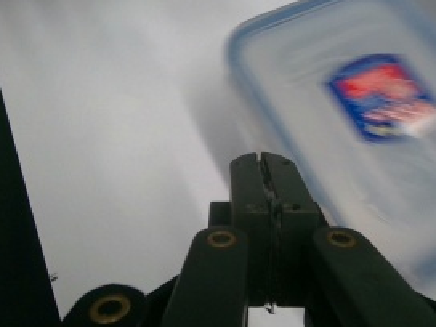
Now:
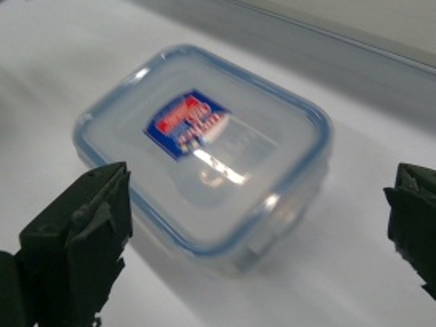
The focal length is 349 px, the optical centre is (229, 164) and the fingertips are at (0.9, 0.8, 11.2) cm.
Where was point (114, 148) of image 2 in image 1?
[278, 88]
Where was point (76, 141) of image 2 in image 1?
[227, 57]
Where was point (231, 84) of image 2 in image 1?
out of view
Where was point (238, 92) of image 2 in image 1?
out of view
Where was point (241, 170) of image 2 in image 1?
out of view
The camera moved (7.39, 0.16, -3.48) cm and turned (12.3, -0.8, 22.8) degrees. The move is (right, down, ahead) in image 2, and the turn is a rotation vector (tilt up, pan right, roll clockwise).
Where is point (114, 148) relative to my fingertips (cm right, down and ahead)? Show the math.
In image 1: (278, 88)
Lens distortion: small
Corrected for the turn = (278, 88) rotated by (-12.3, 0.8, -22.8) degrees = (264, 149)
Disparity in x = 264 - 114 = 150 px
Pixels from centre = 264 - 229 = 35 px
Depth = (focal length * move right - pixels from centre * move ahead) / disparity = (349 * 7.39 - 35 * (-3.48)) / 150 = (2579.11 - (-121.8)) / 150 = 2700.91 / 150 = 18.0 cm
Right of the camera = (x - centre x) * depth / focal length = (114 - 229) * 18.0 / 349 = -5.9 cm
Down from the camera = (y - centre y) * depth / focal length = (148 - 164) * 18.0 / 349 = -0.8 cm
From the fingertips = (right, down, depth) - fingertips = (-5.9, -0.8, 18.0) - (0.9, 0.8, 11.2) = (-6.8, -1.6, 6.8) cm
Between the fingers? no
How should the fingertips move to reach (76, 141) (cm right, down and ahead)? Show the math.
In image 1: (227, 57)
Lens distortion: small
Corrected for the turn = (227, 57) rotated by (-12.3, 0.8, -22.8) degrees = (206, 141)
Disparity in x = 206 - 76 = 130 px
Pixels from centre = 206 - 229 = -23 px
Depth = (focal length * move right - pixels from centre * move ahead) / disparity = (349 * 7.39 - (-23) * (-3.48)) / 130 = (2579.11 - 80.04) / 130 = 2499.07 / 130 = 19.2 cm
Right of the camera = (x - centre x) * depth / focal length = (76 - 229) * 19.2 / 349 = -8.4 cm
Down from the camera = (y - centre y) * depth / focal length = (141 - 164) * 19.2 / 349 = -1.3 cm
From the fingertips = (right, down, depth) - fingertips = (-8.4, -1.3, 19.2) - (0.9, 0.8, 11.2) = (-9.3, -2.1, 8.0) cm
Between the fingers? no
